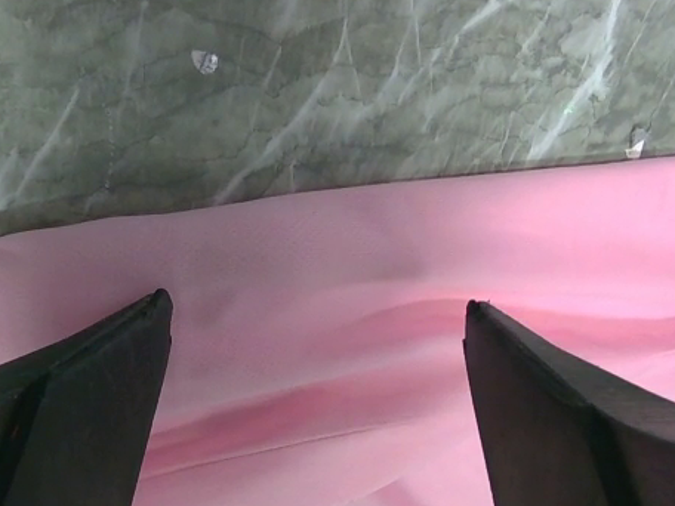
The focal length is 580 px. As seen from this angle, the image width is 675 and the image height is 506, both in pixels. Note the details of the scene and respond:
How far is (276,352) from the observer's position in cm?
18.6

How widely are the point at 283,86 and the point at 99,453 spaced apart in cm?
10.8

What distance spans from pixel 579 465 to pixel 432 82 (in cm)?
13.7

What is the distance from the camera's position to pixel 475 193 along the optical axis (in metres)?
0.207

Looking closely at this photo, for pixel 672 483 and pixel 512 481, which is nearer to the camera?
pixel 672 483

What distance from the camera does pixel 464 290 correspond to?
21.5 centimetres

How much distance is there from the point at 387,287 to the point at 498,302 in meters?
0.053

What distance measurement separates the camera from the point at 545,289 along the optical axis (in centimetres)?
23.3

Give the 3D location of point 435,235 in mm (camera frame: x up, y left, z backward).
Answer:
(6, -35, -204)

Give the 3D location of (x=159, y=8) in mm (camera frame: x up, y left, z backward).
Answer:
(63, 46, -147)

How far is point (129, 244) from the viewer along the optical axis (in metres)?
0.159

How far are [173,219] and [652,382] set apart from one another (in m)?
0.248

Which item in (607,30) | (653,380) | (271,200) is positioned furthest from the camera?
(653,380)

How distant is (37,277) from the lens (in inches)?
5.87

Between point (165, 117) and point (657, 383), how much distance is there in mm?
267

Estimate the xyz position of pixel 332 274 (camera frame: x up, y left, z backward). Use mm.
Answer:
(-7, 2, -188)

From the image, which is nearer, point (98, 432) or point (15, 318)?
point (98, 432)

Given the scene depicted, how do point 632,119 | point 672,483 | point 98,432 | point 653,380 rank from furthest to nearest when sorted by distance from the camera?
point 653,380 → point 632,119 → point 98,432 → point 672,483

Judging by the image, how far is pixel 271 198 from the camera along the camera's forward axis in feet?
0.579

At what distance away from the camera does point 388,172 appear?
192mm

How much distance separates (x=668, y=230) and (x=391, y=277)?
14.0 centimetres

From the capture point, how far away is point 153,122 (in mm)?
157

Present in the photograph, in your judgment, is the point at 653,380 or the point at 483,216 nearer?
the point at 483,216
